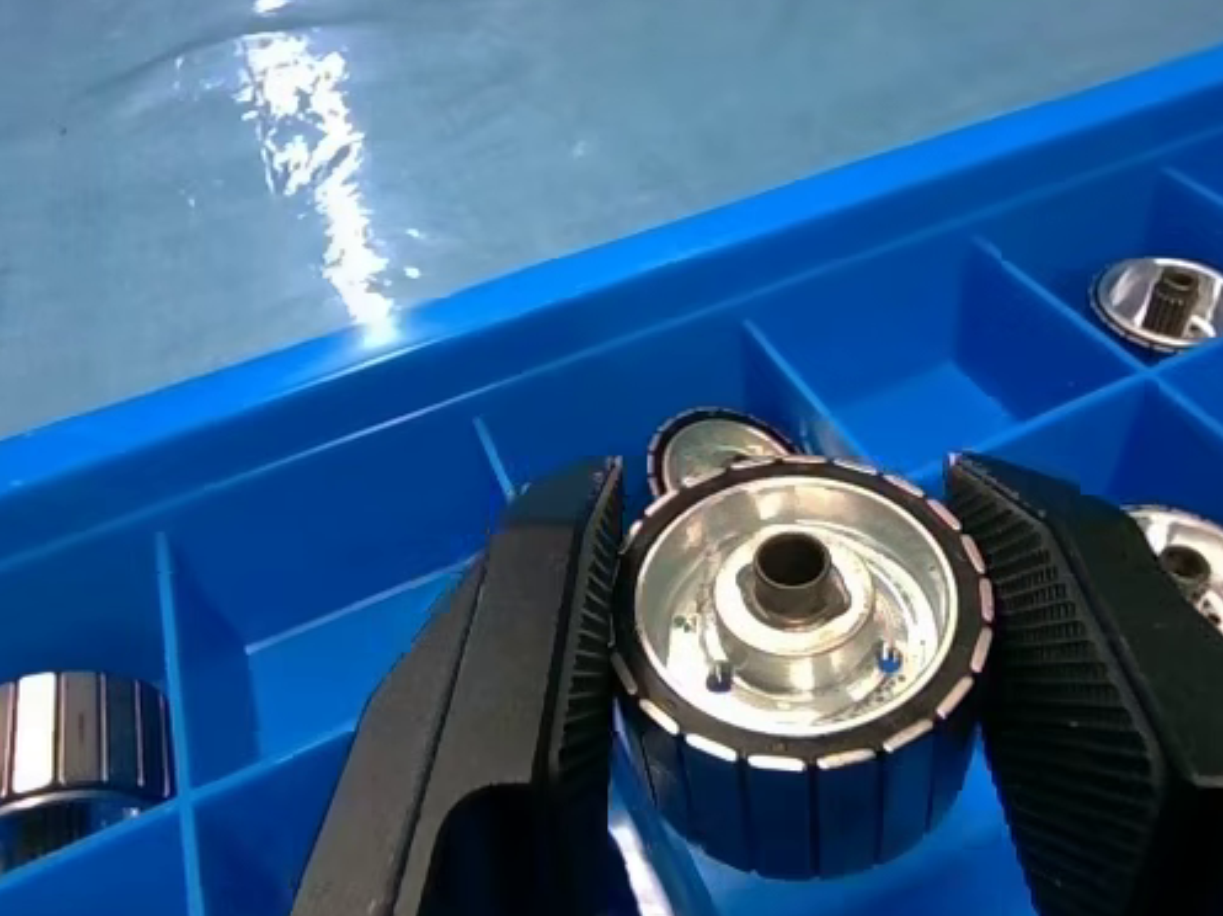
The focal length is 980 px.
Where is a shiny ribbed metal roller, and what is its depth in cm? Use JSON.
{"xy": [803, 604], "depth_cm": 8.0}
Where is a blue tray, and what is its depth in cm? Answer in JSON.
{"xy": [235, 538], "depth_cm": 16.2}
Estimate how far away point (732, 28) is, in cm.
43.7
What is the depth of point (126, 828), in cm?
12.6
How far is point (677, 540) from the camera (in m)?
0.092
